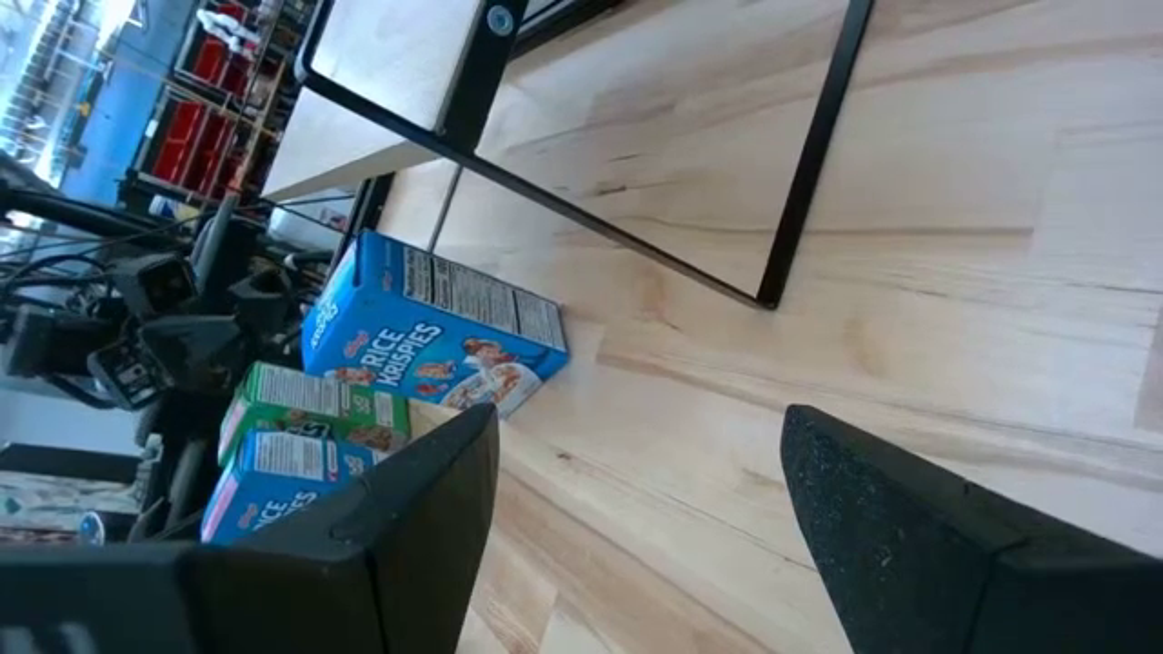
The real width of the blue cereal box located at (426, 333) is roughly 7.8 cm.
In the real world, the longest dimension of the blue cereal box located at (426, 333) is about 12.4 cm.
